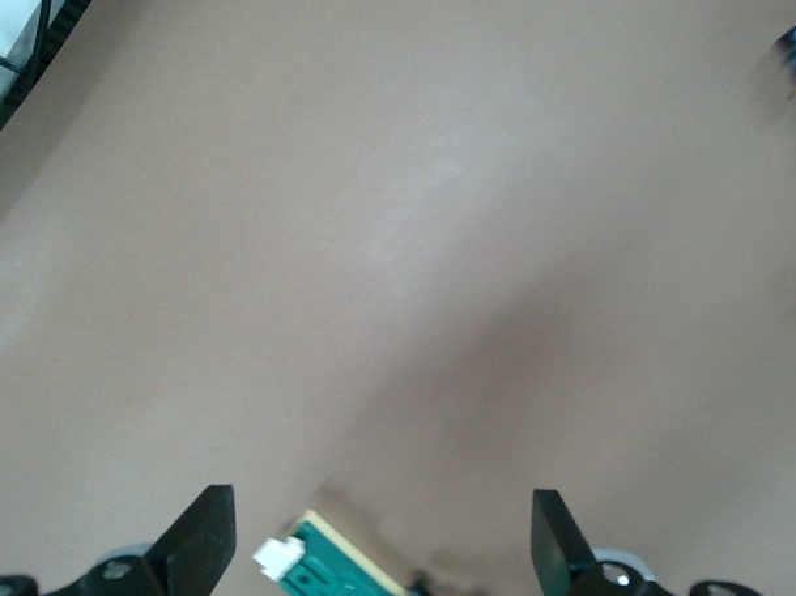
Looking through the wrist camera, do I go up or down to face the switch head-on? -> down
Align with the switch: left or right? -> left
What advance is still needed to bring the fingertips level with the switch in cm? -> 22.2 cm
